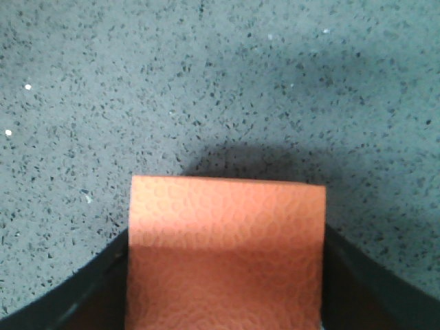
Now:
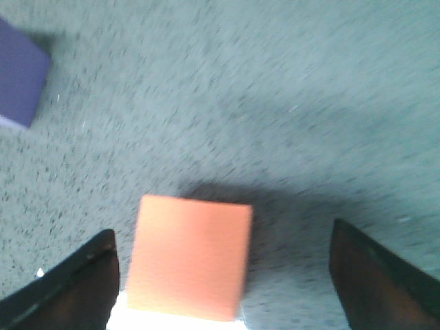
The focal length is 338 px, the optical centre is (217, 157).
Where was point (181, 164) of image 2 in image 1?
[172, 128]
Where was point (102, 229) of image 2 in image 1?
[74, 230]
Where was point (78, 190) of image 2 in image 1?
[32, 178]
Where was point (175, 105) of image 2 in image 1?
[153, 47]
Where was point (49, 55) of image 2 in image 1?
out of view
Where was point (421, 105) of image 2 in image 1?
out of view
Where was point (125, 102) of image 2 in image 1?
[82, 50]
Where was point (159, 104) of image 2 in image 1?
[131, 48]
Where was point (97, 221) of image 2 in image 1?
[65, 219]
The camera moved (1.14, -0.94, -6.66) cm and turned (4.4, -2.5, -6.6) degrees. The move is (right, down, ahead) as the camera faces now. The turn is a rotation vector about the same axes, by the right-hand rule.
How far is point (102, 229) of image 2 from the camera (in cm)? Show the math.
In image 1: (74, 230)
Lens distortion: small
Without the rotation = (74, 230) rotated by (-4.4, 2.5, 6.6) degrees = (80, 240)
Parallax in x = 80 - 102 = -22 px
Pixels from centre = 80 - 217 = -137 px
Depth = (focal length * move right - pixels from centre * move ahead) / parallax = (338 * 1.14 - (-137) * (-6.66)) / (-22) = (385.32 - 912.42) / (-22) = -527.1 / (-22) = 24.0 cm
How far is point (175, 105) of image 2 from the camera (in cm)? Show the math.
In image 1: (153, 47)
Lens distortion: small
Without the rotation = (153, 47) rotated by (-4.4, 2.5, 6.6) degrees = (181, 70)
Parallax in y = 70 - 105 = -35 px
Pixels from centre = 70 - 157 = -87 px
Depth = (focal length * move down - pixels from centre * move ahead) / parallax = (338 * (-0.94) - (-87) * (-6.66)) / (-35) = (-317.72 - 579.42) / (-35) = -897.14 / (-35) = 25.6 cm
